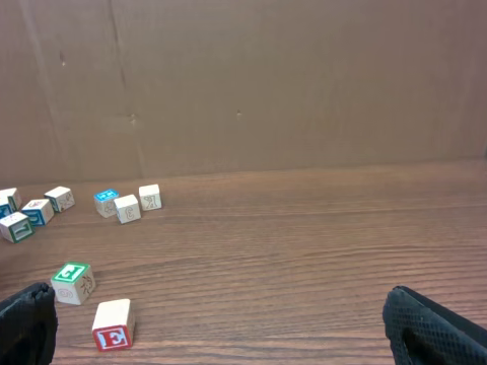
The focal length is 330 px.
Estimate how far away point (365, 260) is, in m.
0.384
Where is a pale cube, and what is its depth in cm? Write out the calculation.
Pixel: (127, 209)
Opposite edges: (124, 197), (130, 221)
Span in pixels = sqrt((130 - 124)^2 + (221 - 197)^2) = 25 px
Real span: about 3.8 cm
Distance from the camera = focal length * real span / span in pixels = 330 * 3.8 / 25 = 50.2 cm
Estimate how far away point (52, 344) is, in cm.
9.3
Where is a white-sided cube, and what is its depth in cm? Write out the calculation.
Pixel: (114, 323)
Opposite edges: (92, 327), (134, 322)
Span in pixels = sqrt((134 - 92)^2 + (327 - 322)^2) = 42 px
Real span: about 3.7 cm
Distance from the camera = focal length * real span / span in pixels = 330 * 3.7 / 42 = 29.1 cm
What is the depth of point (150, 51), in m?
0.543
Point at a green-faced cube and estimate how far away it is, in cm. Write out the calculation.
Pixel: (73, 280)
Opposite edges: (60, 269), (88, 297)
Span in pixels = sqrt((88 - 60)^2 + (297 - 269)^2) = 40 px
Real span: about 4.3 cm
Distance from the camera = focal length * real span / span in pixels = 330 * 4.3 / 40 = 35.5 cm
